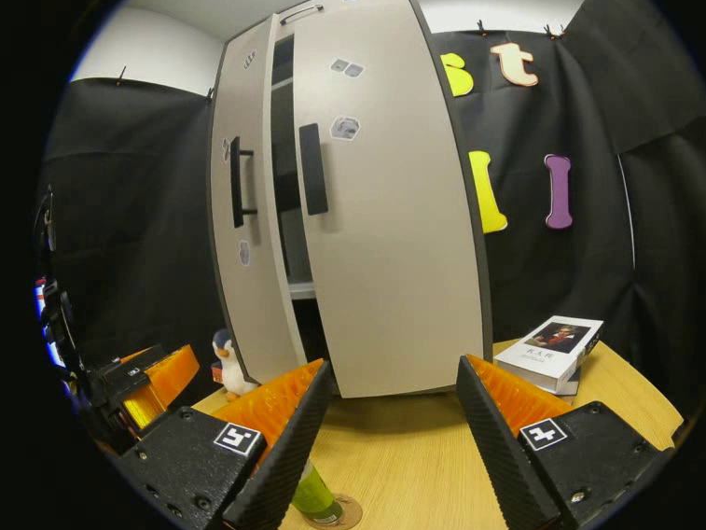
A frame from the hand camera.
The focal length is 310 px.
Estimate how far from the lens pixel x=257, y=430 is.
85mm
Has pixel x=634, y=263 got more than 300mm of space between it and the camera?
Yes
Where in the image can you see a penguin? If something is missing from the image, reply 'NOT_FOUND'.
x=226, y=365
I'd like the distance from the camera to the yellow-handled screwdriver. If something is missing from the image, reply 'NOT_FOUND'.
NOT_FOUND
